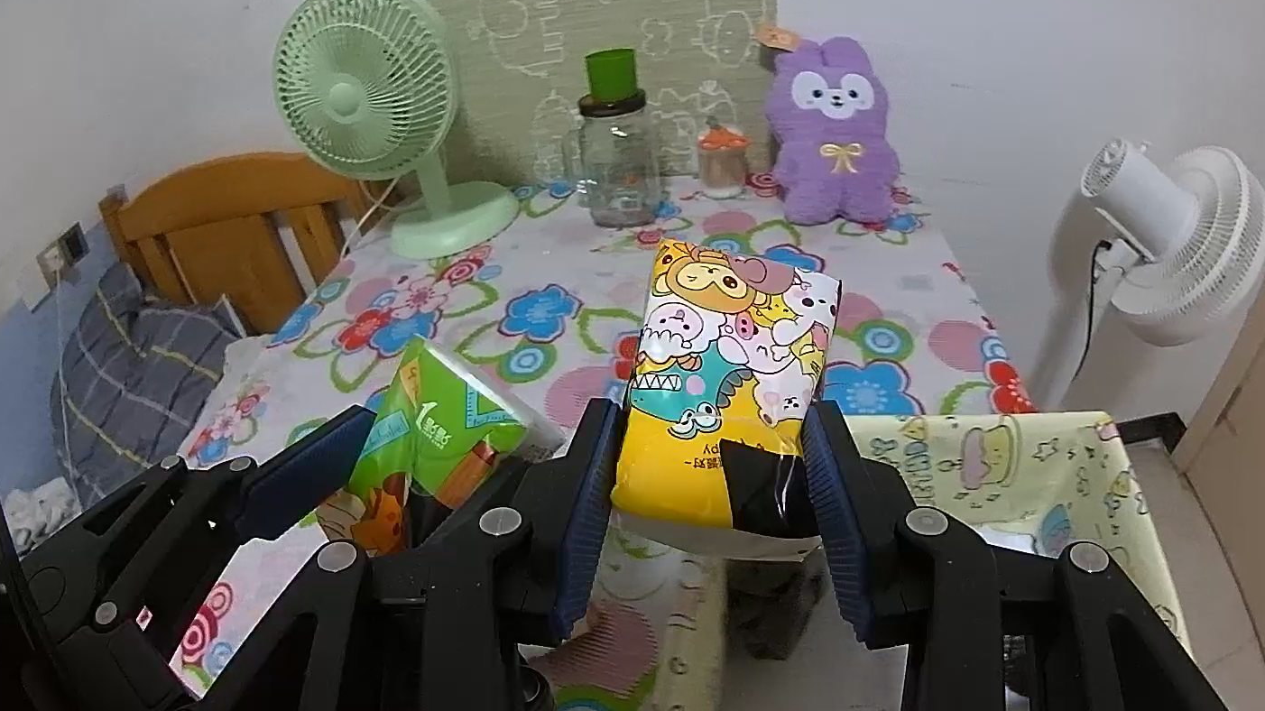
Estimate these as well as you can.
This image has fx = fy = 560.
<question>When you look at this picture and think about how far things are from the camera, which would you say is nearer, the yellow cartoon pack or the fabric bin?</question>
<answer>The yellow cartoon pack is nearer.</answer>
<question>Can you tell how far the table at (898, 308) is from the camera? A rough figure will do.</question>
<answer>18 inches, roughly.</answer>
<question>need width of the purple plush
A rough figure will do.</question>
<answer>5 inches, roughly.</answer>
